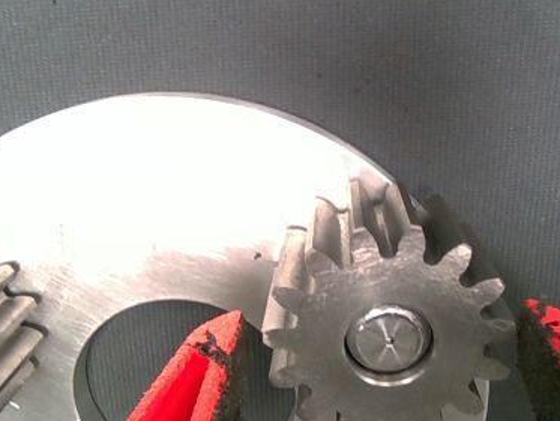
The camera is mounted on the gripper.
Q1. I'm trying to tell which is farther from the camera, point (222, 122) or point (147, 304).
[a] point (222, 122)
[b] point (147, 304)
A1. [b] point (147, 304)

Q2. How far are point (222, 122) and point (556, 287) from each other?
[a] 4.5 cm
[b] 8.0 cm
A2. [b] 8.0 cm

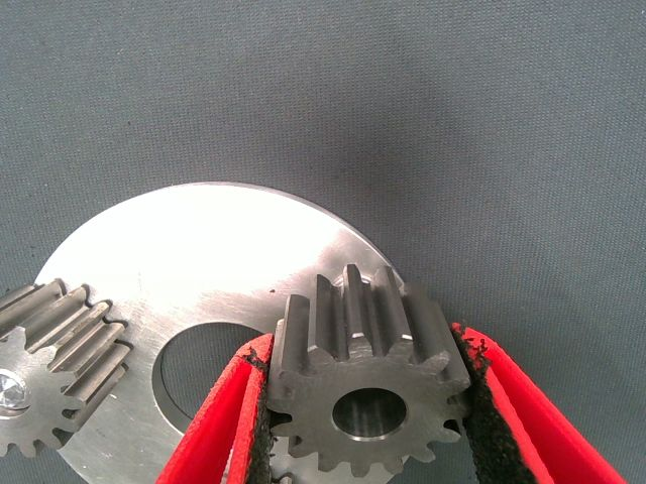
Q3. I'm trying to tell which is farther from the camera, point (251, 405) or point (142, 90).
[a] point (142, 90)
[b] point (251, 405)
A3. [a] point (142, 90)

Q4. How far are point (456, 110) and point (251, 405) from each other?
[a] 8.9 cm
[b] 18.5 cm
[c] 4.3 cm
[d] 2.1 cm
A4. [a] 8.9 cm

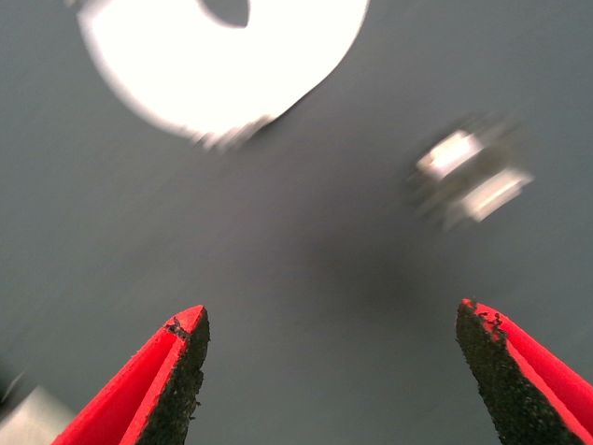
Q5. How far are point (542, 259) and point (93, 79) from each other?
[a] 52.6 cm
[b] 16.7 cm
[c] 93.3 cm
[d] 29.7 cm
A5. [d] 29.7 cm

